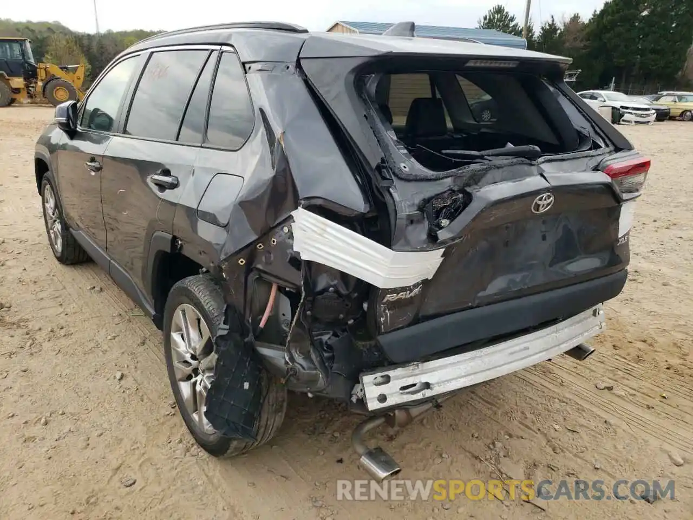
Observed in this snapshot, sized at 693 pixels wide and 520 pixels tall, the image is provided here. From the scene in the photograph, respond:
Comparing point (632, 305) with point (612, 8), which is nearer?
point (632, 305)

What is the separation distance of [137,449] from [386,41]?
226cm

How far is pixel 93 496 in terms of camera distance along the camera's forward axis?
7.80 ft

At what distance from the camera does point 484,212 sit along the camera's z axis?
1933mm

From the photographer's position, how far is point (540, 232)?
224 cm

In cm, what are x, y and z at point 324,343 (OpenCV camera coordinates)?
(-9, 32, 203)

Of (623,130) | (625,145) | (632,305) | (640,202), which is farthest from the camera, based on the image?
(623,130)

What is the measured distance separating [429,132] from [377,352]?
1620 millimetres

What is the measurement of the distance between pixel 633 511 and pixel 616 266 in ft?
3.60

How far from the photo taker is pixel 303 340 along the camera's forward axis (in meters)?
2.00

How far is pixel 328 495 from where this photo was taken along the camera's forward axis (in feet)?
7.93

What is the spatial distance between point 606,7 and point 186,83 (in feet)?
165

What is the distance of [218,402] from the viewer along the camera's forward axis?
2.20m

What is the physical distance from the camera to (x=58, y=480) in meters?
2.45

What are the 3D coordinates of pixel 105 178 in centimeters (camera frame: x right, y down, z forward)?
(-150, -51, 334)

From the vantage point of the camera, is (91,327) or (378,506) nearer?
(378,506)

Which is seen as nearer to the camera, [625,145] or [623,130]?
[625,145]

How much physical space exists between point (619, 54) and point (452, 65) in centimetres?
4793

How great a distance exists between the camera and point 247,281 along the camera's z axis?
2115 mm

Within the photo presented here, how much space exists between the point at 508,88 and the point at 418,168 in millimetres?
1358

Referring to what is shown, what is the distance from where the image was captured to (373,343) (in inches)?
79.6

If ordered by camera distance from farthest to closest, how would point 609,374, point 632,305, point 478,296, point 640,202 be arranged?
point 640,202
point 632,305
point 609,374
point 478,296

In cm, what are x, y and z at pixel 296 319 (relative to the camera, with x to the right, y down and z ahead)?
(-18, 22, 196)
